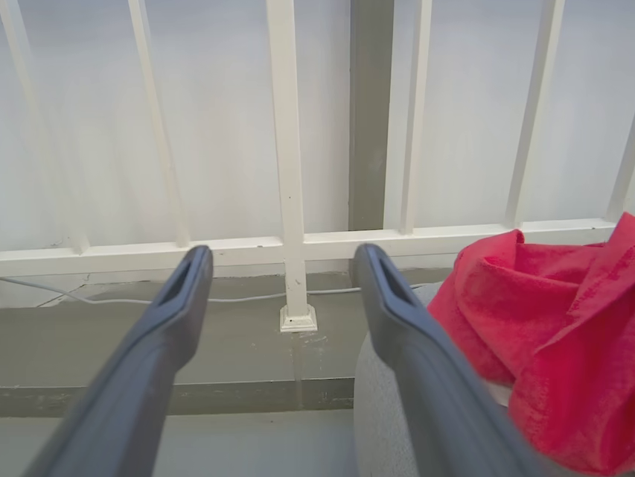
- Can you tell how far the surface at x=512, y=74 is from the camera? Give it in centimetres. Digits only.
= 78.7
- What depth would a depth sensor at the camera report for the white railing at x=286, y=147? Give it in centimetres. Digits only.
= 58.3
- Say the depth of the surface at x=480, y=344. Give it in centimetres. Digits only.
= 25.9
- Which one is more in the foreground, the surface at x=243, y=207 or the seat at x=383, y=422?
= seat at x=383, y=422
